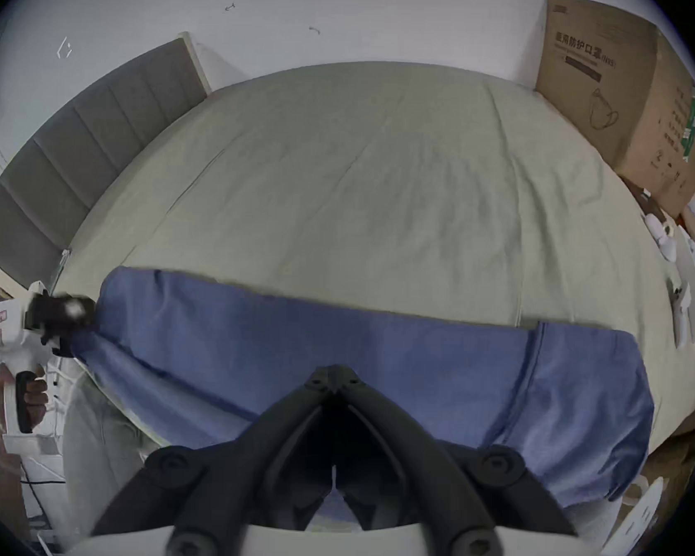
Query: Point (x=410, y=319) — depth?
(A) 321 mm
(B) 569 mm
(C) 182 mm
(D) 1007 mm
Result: (C)
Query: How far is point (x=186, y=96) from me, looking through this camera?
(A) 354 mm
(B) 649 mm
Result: (B)
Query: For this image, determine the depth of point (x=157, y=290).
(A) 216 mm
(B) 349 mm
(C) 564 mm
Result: (A)
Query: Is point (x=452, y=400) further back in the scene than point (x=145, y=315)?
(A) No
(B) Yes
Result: (A)
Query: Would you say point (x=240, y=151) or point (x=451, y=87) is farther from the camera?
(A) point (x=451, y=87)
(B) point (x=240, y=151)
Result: (A)
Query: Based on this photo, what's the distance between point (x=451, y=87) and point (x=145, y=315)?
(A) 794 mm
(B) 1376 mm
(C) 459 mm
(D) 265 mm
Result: (A)
